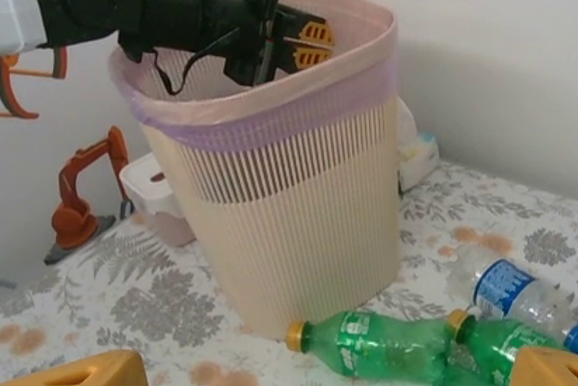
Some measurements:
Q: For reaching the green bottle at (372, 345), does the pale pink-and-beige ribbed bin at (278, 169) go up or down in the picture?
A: down
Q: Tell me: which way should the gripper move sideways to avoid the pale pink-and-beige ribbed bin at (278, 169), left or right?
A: right
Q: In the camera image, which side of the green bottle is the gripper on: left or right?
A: left
